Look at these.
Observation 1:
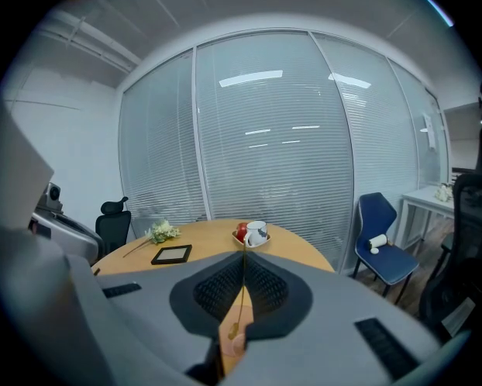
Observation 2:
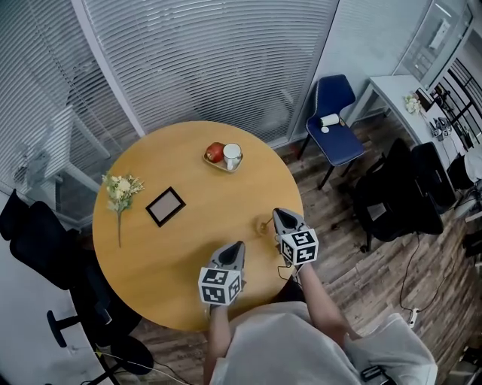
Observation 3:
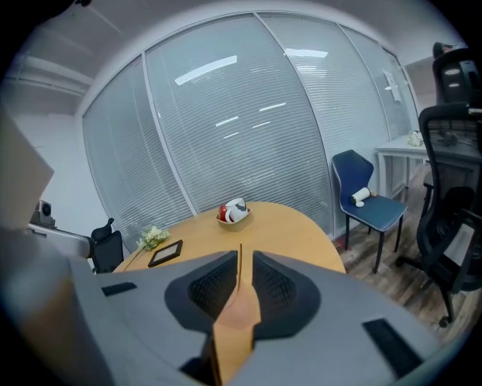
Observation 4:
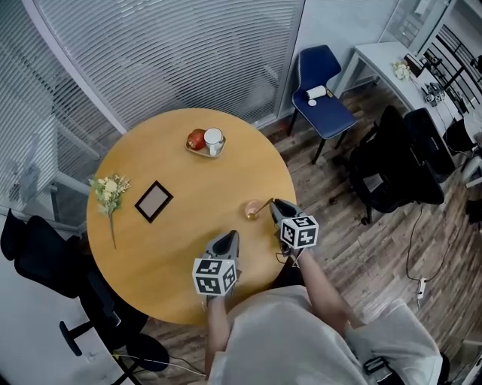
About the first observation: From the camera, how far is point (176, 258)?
0.381m.
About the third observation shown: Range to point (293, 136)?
0.725m.
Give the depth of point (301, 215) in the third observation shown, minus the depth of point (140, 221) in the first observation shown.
-0.666m.
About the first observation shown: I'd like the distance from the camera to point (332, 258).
0.751m.
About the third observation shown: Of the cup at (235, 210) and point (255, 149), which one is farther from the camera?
Point (255, 149).
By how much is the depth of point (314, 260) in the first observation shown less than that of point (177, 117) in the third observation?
0.381m.
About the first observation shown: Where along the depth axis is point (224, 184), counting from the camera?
0.807m.
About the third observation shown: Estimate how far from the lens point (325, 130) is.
0.695m.
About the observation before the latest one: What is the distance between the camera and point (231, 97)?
0.662m.
